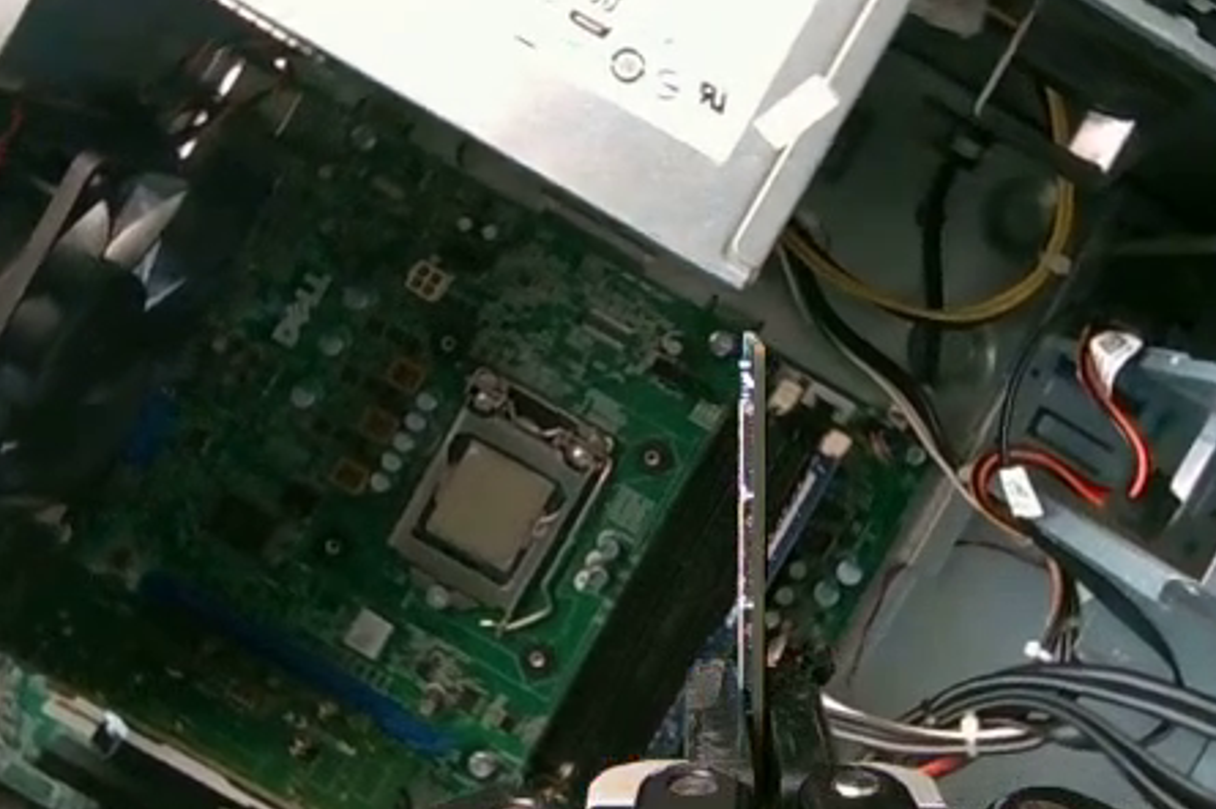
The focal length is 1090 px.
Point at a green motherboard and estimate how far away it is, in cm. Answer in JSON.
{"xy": [381, 517], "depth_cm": 34.7}
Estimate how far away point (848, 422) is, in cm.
35.1
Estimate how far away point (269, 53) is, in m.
0.307
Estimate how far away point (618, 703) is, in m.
0.345
